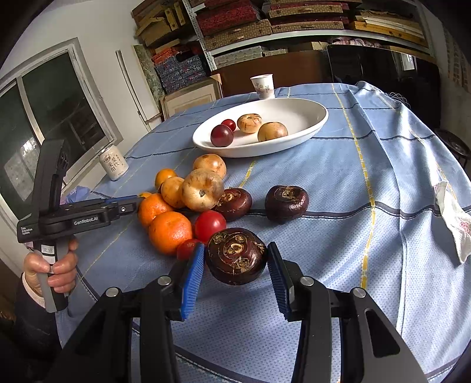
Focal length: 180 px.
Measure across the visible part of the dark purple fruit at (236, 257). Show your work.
Real span ≈ 3.9 cm
Edges: (236, 227), (236, 285)
Apparent span = 285 - 227 = 58 px
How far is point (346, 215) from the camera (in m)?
0.152
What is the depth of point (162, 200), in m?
0.195
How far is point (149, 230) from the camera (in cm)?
16.5
